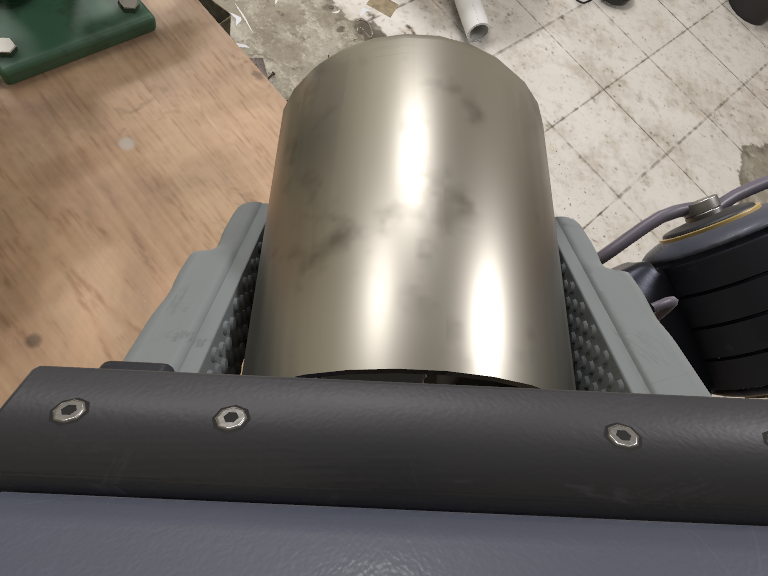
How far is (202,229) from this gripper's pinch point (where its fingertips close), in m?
0.235

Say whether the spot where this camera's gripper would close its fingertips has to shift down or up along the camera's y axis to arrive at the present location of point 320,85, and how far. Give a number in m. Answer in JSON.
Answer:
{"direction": "up", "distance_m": 0.035}

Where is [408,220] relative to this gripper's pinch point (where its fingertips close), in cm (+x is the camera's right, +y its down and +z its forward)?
(-0.2, 0.1, -5.6)

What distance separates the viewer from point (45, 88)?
36.7cm

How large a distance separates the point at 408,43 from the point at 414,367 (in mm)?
79

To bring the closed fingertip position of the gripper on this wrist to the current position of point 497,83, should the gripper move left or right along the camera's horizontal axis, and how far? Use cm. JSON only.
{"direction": "right", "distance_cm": 2.0}

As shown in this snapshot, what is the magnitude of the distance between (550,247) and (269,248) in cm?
6.3

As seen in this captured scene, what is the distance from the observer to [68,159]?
1.159 ft

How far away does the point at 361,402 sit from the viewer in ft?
0.245

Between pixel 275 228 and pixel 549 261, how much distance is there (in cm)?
6.1

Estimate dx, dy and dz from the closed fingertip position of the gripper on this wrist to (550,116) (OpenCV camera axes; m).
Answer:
(0.519, -0.528, 1.589)

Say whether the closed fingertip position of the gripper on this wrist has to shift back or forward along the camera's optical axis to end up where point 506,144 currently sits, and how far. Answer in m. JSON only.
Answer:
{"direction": "back", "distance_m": 0.040}

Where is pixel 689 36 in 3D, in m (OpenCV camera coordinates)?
(1.167, -0.961, 2.120)

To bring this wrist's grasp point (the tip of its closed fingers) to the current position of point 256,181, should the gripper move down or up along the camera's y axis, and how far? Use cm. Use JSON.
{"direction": "up", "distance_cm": 6.0}

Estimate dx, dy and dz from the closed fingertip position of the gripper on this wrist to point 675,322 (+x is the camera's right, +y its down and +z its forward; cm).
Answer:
(11.7, 2.9, 7.3)

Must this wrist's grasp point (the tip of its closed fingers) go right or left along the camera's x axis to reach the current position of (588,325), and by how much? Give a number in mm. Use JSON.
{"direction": "right", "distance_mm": 37}

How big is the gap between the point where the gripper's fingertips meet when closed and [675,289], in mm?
139

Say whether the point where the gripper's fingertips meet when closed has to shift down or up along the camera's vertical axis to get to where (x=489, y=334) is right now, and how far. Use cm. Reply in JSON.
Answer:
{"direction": "down", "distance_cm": 2.2}

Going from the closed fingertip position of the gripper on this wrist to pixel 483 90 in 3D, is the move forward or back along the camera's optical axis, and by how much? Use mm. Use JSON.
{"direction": "back", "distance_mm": 36}

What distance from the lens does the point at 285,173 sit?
131mm
